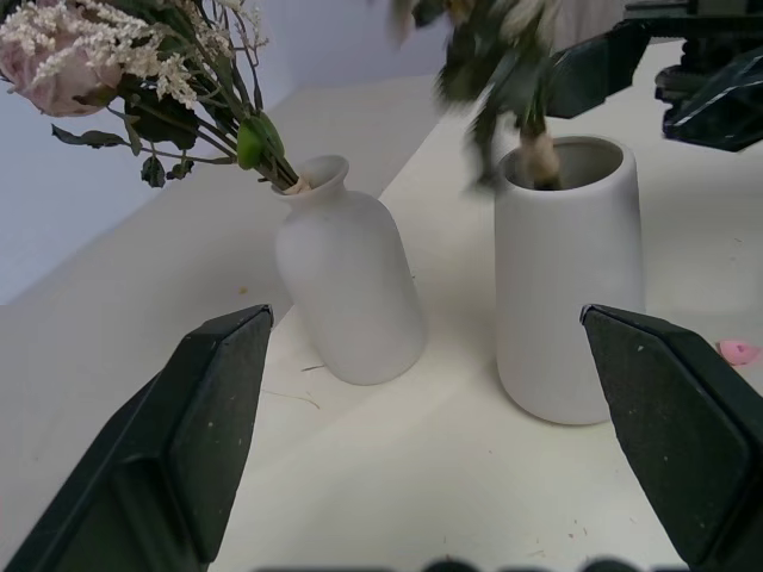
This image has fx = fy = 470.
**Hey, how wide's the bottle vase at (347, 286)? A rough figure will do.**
About 7 centimetres.

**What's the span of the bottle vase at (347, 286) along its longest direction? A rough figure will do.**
About 15 centimetres.

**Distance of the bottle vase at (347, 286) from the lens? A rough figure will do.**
About 26 centimetres.

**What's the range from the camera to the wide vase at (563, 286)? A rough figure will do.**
About 20 centimetres.

